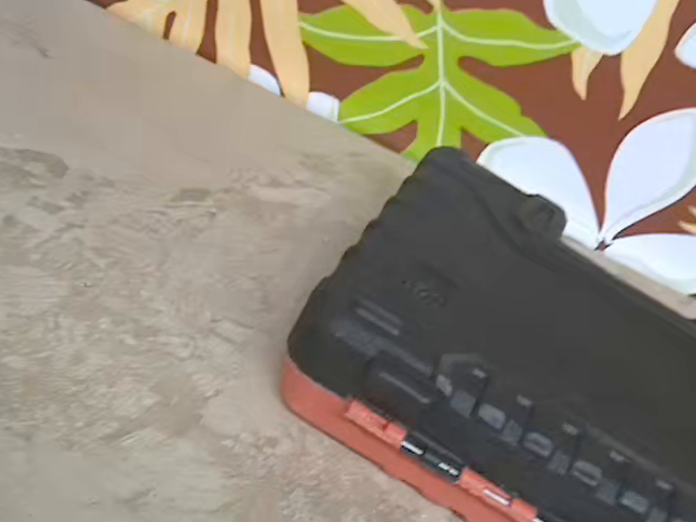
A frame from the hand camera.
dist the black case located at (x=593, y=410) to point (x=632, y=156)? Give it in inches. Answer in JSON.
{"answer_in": 11.7}

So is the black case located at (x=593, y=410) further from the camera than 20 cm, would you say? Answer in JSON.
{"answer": true}

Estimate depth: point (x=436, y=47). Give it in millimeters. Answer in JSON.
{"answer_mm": 527}

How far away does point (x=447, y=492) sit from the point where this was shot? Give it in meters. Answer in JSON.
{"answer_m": 0.283}

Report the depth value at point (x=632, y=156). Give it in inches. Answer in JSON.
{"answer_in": 20.9}

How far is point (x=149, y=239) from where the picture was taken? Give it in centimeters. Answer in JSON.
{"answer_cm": 36.4}

